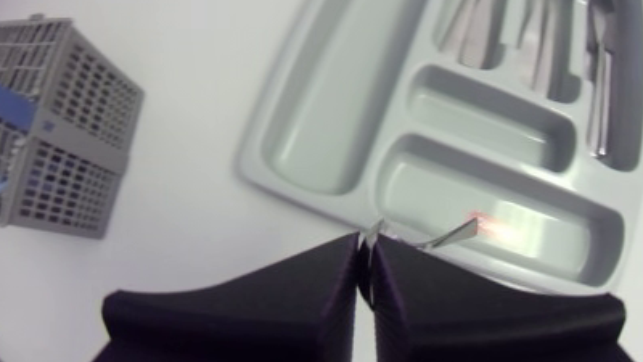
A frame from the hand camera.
less depth (the spot at pixel column 518, row 81 vs the knife located at column 602, row 52) - The spot at pixel column 518, row 81.
depth at the spot at pixel column 524, row 34 - 0.265 m.
range to the spot at pixel column 167, row 213 - 0.280 m.
farther item, the spot at pixel column 560, row 234 vs the spot at pixel column 129, row 16 - The spot at pixel column 129, row 16.
